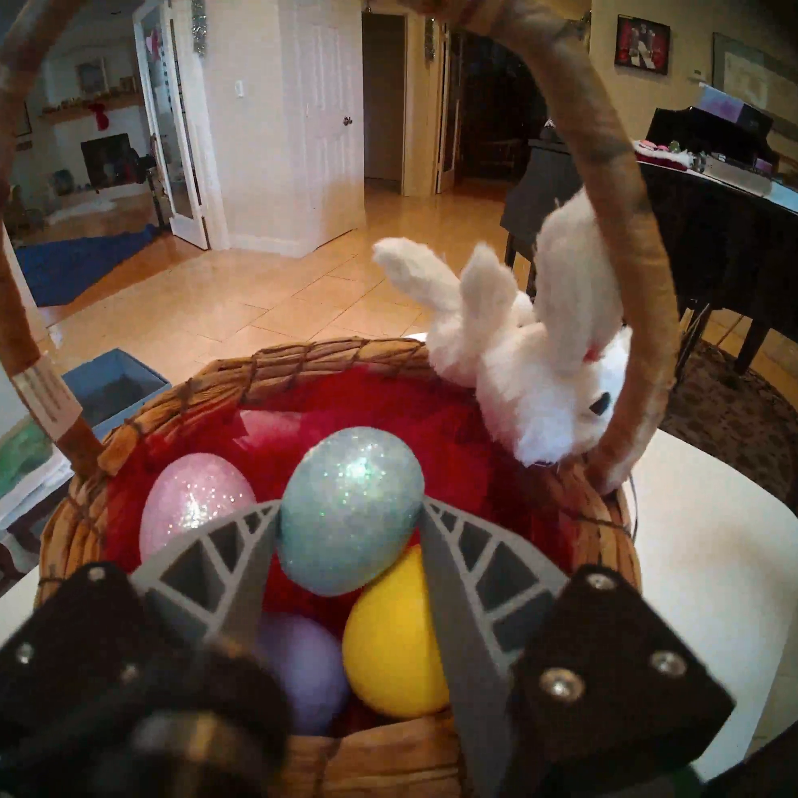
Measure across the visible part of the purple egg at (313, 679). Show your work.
Actual size ≈ 3.5 cm
Opposite edges: (278, 612), (334, 718)
Apparent size = sqrt((334 - 278)^2 + (718 - 612)^2) = 120 px
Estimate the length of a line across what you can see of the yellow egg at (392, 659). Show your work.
Actual size ≈ 3.8 cm
Opposite edges: (377, 580), (404, 719)
Apparent size = sqrt((404 - 377)^2 + (719 - 580)^2) = 142 px
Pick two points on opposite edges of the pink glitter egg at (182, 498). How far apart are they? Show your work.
Actual size ≈ 3.4 cm
Opposite edges: (141, 520), (238, 470)
Apparent size = sqrt((238 - 141)^2 + (520 - 470)^2) = 109 px
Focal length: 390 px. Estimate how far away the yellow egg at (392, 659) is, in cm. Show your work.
Depth = focal length * actual size / apparent size = 390 * 3.8 / 142 = 10.4 cm
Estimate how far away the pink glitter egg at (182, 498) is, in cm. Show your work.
Depth = focal length * actual size / apparent size = 390 * 3.4 / 109 = 12.2 cm
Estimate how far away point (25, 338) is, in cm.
12.2
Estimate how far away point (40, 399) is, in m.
0.13
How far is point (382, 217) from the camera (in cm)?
383.0
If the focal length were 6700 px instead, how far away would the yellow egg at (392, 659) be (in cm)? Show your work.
Depth = focal length * actual size / apparent size = 6700 * 3.8 / 142 = 179.3 cm
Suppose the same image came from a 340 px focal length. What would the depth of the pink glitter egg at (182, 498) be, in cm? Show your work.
Depth = focal length * actual size / apparent size = 340 * 3.4 / 109 = 10.6 cm
